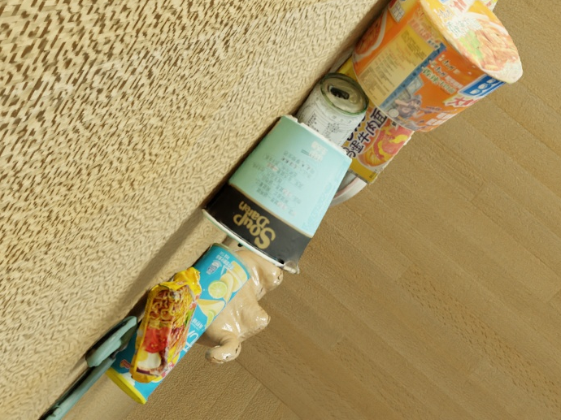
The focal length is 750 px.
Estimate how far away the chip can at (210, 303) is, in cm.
95.4
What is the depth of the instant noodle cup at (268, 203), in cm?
69.6
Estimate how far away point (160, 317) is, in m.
0.82
